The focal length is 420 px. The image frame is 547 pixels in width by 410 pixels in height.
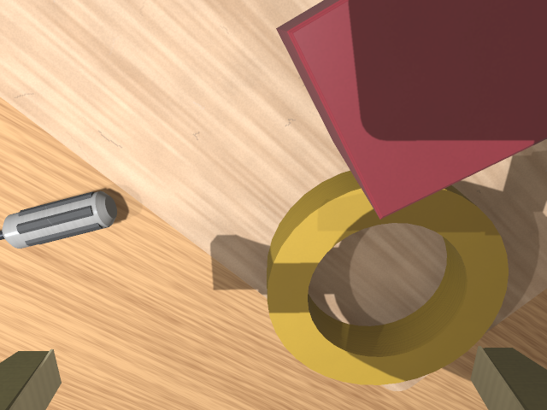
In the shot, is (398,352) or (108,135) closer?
(108,135)

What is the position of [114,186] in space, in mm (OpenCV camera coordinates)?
(-76, -9, 202)

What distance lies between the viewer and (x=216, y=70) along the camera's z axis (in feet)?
0.597

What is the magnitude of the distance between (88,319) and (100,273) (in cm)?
3.1

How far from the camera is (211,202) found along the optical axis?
0.675 feet

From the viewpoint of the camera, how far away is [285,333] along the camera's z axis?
0.208 metres

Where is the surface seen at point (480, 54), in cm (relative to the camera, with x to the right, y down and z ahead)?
(4.9, -3.6, 9.9)

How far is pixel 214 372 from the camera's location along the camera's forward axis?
249 millimetres

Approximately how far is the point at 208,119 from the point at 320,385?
0.563ft

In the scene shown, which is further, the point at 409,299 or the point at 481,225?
the point at 409,299

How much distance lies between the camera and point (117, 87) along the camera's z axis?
184 mm

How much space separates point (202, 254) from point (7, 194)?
97mm

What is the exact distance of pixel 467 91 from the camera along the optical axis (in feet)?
0.337

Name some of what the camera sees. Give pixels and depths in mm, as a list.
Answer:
- block (423, 87): 102 mm
- screwdriver (59, 219): 188 mm

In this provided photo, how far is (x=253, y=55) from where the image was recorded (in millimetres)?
180

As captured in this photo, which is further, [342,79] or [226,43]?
[226,43]

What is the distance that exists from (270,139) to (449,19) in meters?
0.107

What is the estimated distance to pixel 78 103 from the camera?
186 mm
